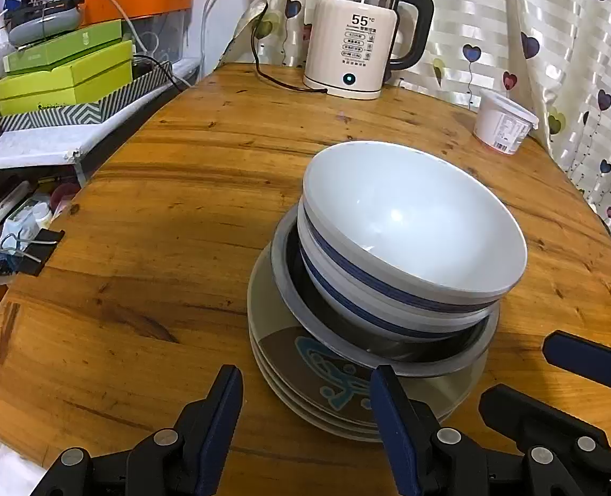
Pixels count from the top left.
Query: What distance is the spot at pixel (532, 61) from the camera at? Use inches. Roughly is fine.
Result: 20 inches.
Query: How far off is the round wooden table located at (176, 232) from whoever took this picture? Use inches. Roughly is fine.
Result: 10 inches.
Query: What's the z-distance of the metal bowl located at (390, 354) from the camera? Use inches. Roughly is fine.
Result: 5 inches.
Query: Tell me the distance between the camera and the white tub located at (503, 121). Use inches. Roughly is fine.
Result: 18 inches.
Query: Who's farther from the camera here, the spot at pixel (446, 380) or the cream electric kettle located at (358, 38)?
Result: The cream electric kettle located at (358, 38).
Query: When you look at this picture and think about how far things are from the camera, which would you say is nearer, the spot at pixel (38, 335) or the spot at pixel (333, 269)?
Result: The spot at pixel (333, 269).
Query: What's the camera depth reading for the spot at pixel (320, 240)? Use inches. Roughly is fine.
Result: 5 inches.
